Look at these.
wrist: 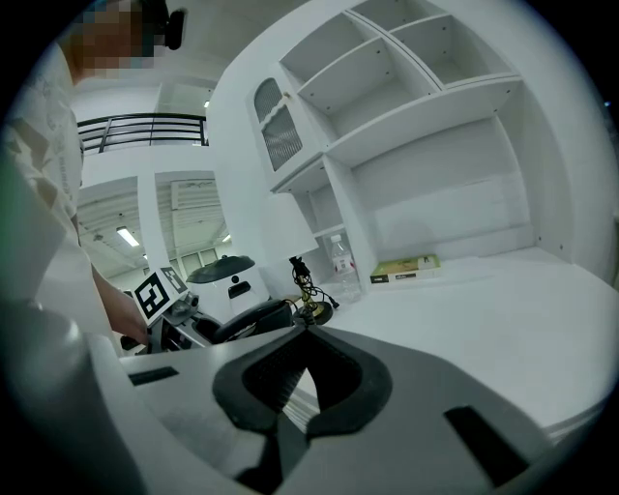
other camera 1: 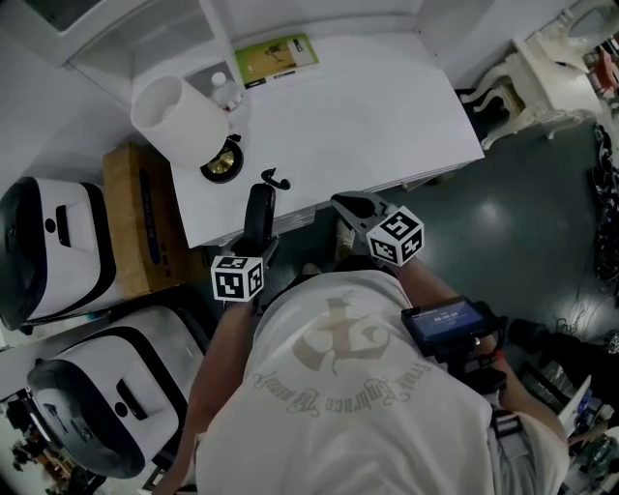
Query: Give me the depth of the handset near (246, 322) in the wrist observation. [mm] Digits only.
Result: 195
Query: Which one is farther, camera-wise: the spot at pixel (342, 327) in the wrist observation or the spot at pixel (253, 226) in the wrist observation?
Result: spot at pixel (253, 226) in the wrist observation
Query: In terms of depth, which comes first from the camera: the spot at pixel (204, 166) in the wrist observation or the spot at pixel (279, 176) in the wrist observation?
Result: spot at pixel (279, 176) in the wrist observation
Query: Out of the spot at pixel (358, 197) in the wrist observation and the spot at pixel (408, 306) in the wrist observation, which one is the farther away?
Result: spot at pixel (358, 197) in the wrist observation
